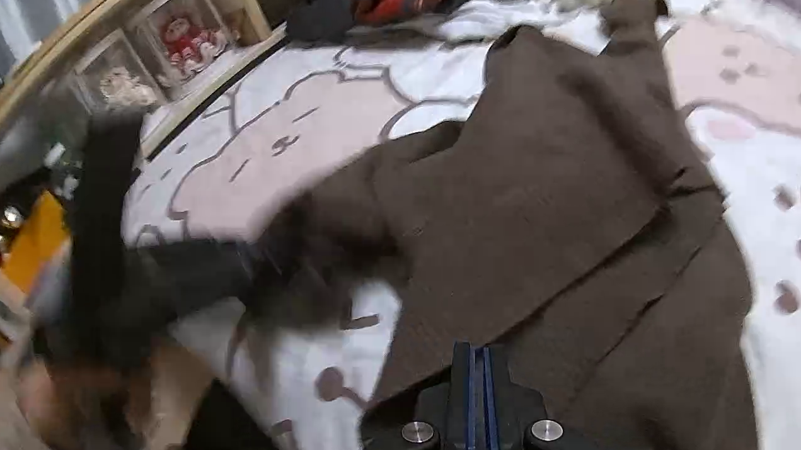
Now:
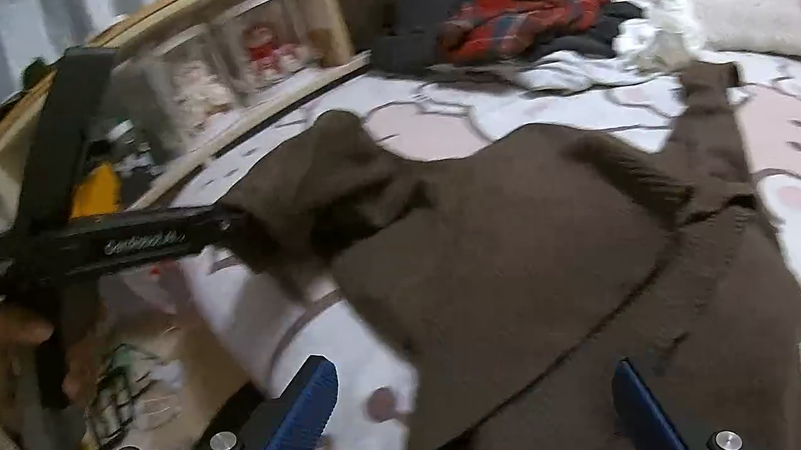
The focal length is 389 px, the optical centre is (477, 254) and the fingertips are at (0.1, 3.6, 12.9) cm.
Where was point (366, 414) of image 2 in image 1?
[317, 393]
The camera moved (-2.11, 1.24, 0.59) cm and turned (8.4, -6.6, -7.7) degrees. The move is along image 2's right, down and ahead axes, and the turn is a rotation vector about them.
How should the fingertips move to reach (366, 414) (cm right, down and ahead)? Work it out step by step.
Match in image 1: (317, 393)
Lens distortion: too large to triangulate
Depth ≈ 19.1 cm
Right of the camera ≈ -6.0 cm
Down from the camera ≈ 8.6 cm
From the fingertips = (right, down, depth) - fingertips = (-6.0, 8.6, 19.1) - (0.1, 3.6, 12.9) = (-6.1, 5.0, 6.2) cm
Would the fingertips close on that exact spot? no
